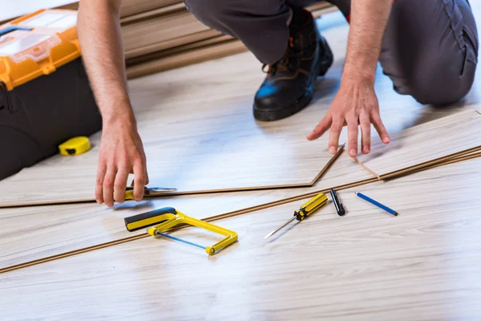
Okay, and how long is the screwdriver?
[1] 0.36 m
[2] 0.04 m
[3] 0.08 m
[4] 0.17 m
[4] 0.17 m

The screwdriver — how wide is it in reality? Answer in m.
0.03 m.

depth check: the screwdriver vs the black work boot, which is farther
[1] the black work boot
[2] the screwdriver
[1] the black work boot

